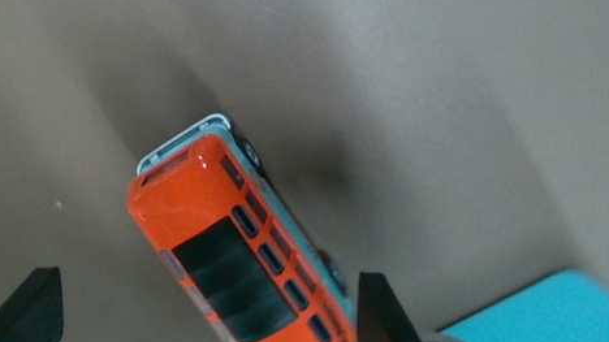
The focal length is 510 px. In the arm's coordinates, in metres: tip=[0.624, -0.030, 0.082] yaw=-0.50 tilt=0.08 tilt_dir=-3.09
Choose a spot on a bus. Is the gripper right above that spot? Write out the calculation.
Bus: at (245, 281)
Spot straight below the gripper: (223, 247)
Gap right in the picture ≈ 0.009 m
Gap up in the picture ≈ -0.014 m
Picture right, in the arm's axes = (cos(yaw), sin(yaw)) = (cos(-0.50), sin(-0.50)) = (0.878, -0.479)
Picture up, in the arm's axes = (-sin(yaw), cos(yaw)) = (0.479, 0.878)
Move = gap right * picture right + gap up * picture up = 0.009 * (0.878, -0.479) + (-0.014) * (0.479, 0.878) = (0.001, -0.017) m
Target = tip + move = (0.624, -0.030) + (0.001, -0.017) = (0.625, -0.047) m
Length of the move = sqrt(0.001^2 + (-0.017)^2) = 0.017 m
Lined up (within 0.02 m)? 0.017 < 0.02, so yes
